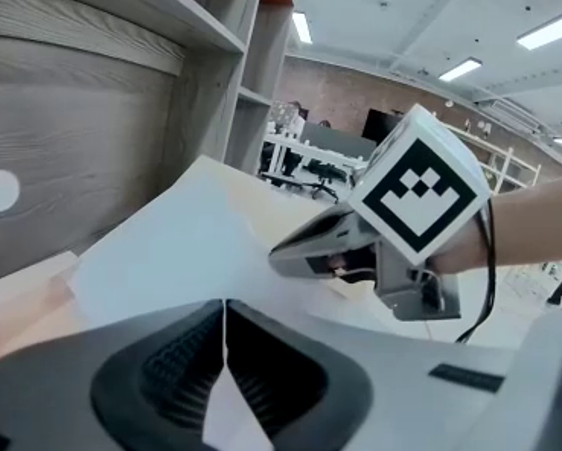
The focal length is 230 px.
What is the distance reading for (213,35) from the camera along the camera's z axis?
23.6 cm

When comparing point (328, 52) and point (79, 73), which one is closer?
point (79, 73)

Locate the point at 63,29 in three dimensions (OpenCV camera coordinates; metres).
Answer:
(-0.216, -0.201, 0.114)

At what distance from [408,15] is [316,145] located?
2.383 metres

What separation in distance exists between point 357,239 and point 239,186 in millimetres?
230

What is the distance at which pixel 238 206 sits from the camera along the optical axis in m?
0.333

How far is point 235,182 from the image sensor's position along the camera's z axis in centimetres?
36.1

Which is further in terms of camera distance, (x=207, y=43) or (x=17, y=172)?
(x=207, y=43)

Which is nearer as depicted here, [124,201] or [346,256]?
[346,256]

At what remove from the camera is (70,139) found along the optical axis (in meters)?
0.199

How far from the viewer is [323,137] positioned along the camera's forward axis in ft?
7.943

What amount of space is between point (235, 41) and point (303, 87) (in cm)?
518.6

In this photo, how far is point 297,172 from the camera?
12.441ft

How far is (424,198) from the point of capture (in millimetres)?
133

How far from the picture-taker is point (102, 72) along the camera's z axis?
197 millimetres

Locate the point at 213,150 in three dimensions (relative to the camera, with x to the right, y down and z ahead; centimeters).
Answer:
(-11.6, -13.3, 37.6)

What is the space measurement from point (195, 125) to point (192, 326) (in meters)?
0.374

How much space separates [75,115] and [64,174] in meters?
0.082

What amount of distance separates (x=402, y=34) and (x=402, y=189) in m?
4.395

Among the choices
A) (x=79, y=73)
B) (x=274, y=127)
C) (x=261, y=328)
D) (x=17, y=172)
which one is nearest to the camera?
(x=261, y=328)

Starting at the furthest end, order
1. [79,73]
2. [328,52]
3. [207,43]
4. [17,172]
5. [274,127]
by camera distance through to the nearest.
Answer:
[328,52]
[274,127]
[207,43]
[79,73]
[17,172]

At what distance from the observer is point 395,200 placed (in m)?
0.140

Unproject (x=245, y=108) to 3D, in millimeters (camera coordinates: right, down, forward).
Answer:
(-86, -318, 570)
